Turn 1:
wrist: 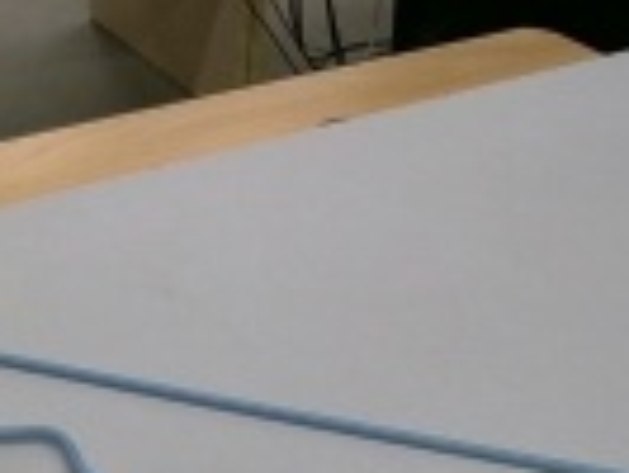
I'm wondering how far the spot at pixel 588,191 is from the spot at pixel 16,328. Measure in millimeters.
Looks like 302 millimetres.

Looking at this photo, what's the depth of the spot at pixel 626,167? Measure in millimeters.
Looks like 572 millimetres.

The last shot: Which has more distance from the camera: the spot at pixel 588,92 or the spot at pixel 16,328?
The spot at pixel 588,92 is deeper.

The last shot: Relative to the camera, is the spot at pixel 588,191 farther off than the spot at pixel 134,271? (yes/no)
Yes.

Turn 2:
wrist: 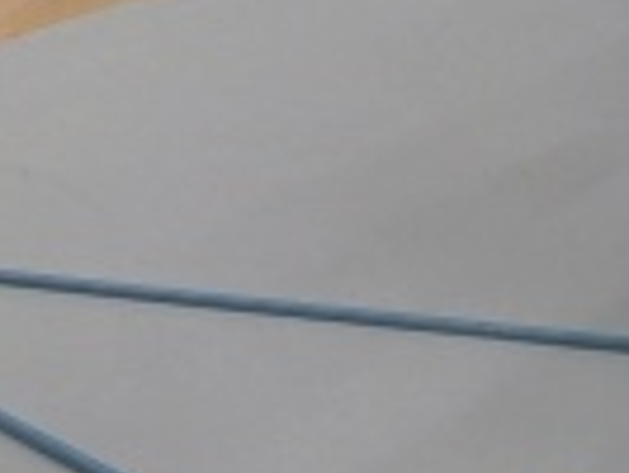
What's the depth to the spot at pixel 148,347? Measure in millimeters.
324 millimetres from the camera.

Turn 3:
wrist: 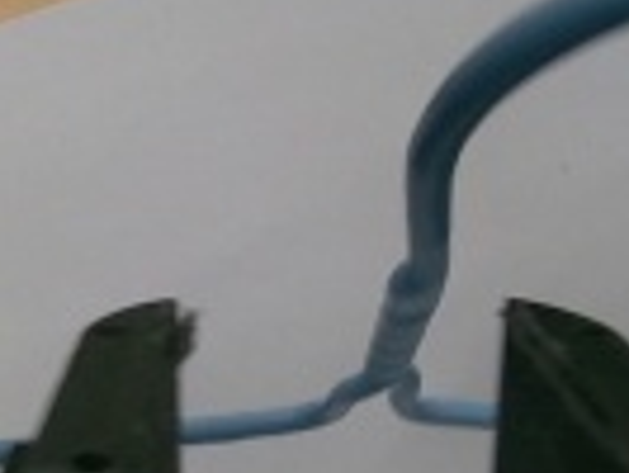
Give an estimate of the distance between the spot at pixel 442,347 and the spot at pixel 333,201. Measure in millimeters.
Approximately 75 millimetres.

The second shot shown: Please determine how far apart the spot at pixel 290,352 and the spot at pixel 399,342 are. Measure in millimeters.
About 36 millimetres.

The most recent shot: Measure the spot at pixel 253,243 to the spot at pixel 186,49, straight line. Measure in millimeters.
They're about 131 millimetres apart.

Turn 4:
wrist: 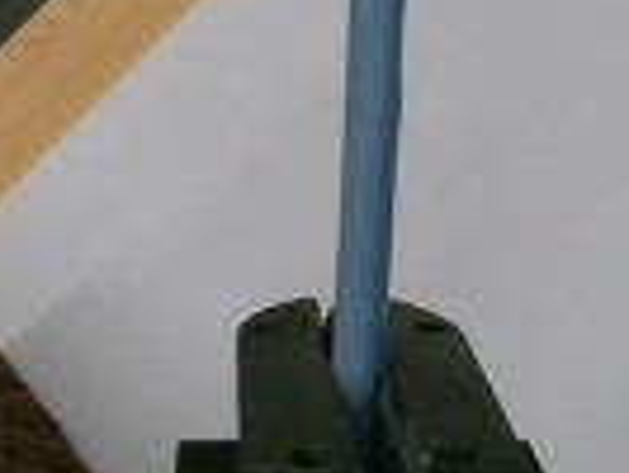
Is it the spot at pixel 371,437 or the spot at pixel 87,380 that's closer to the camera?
The spot at pixel 371,437, I think.

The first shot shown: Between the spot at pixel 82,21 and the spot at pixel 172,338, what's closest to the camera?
The spot at pixel 172,338 is nearer.

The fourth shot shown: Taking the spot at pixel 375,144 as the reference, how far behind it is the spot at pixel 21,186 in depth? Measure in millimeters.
Depth difference is 363 millimetres.

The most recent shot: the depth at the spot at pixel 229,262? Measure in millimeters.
The depth is 403 millimetres.

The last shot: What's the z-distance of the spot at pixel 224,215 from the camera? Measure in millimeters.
I'd estimate 413 millimetres.

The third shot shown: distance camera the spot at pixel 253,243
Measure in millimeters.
335 millimetres or so.

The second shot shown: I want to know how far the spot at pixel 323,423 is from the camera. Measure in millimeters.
Around 306 millimetres.

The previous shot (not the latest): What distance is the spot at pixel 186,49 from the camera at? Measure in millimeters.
Somewhere near 433 millimetres.

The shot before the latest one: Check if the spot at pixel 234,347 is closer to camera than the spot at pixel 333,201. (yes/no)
Yes.

